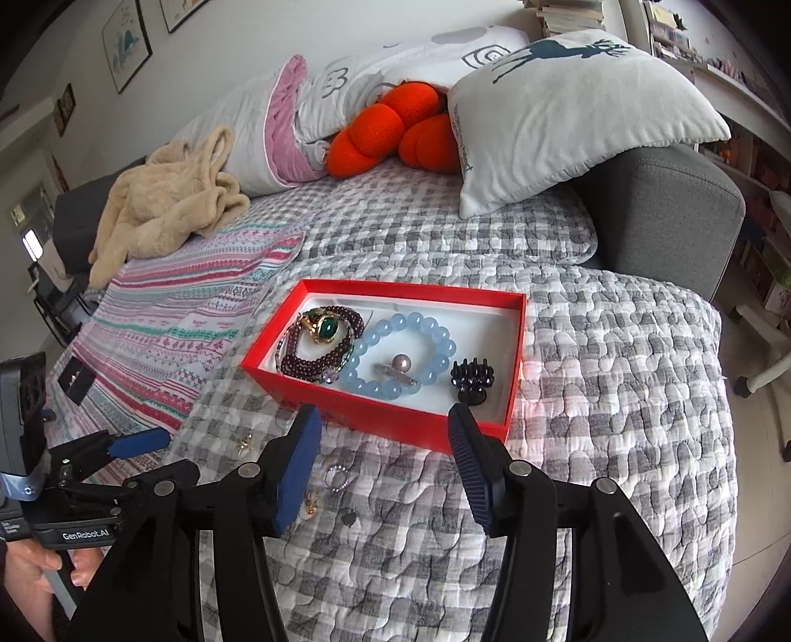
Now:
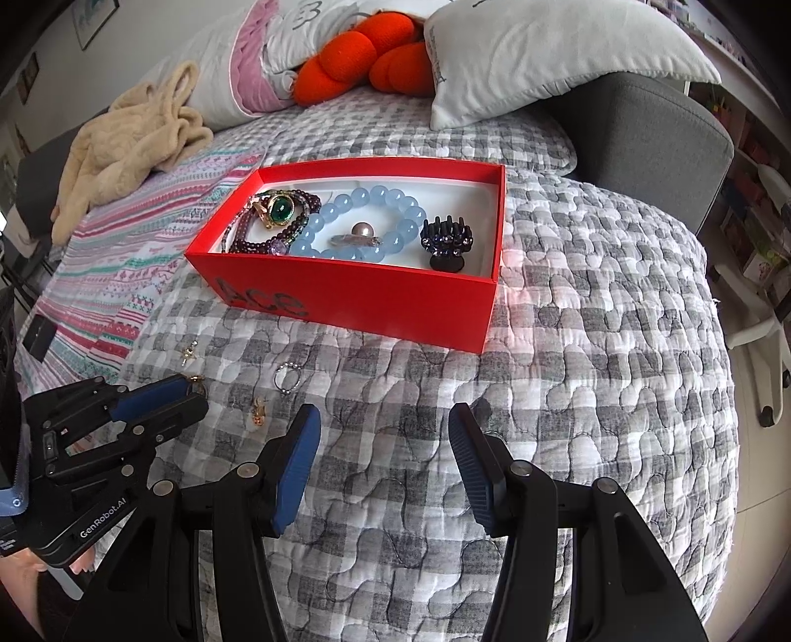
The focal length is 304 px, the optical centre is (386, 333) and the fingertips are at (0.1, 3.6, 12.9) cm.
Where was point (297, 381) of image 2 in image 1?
[345, 481]
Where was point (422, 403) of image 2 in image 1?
[447, 505]
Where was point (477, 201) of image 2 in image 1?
[500, 328]
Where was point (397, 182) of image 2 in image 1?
[431, 308]
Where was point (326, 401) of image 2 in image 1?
[369, 500]
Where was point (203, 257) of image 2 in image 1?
[259, 372]
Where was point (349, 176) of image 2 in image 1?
[388, 297]
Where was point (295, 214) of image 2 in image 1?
[341, 335]
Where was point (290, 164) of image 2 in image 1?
[333, 276]
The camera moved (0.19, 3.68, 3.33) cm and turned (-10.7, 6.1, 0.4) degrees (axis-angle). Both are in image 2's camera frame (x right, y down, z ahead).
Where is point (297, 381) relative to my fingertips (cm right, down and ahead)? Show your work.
Match in image 1: (345, 481)
Lens distortion: too large to triangulate
Depth ≈ 16.1 cm
Right of the camera ≈ -4.9 cm
Down from the camera ≈ 2.6 cm
From the fingertips = (right, down, depth) - fingertips = (-4.9, 2.6, 16.1) - (0.1, 3.6, 12.9) = (-5.0, -1.0, 3.2) cm
Between the fingers? no
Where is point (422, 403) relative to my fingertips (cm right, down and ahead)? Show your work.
Match in image 1: (447, 505)
Lens distortion: too large to triangulate
Depth ≈ 14.3 cm
Right of the camera = (x - centre x) × depth / focal length = (422 - 386) × 14.3 / 304 = 1.7 cm
Down from the camera = (y - centre y) × depth / focal length = (403 - 333) × 14.3 / 304 = 3.3 cm
From the fingertips = (right, down, depth) - fingertips = (1.7, 3.3, 14.3) - (0.1, 3.6, 12.9) = (1.6, -0.3, 1.4) cm
Between the fingers? maybe
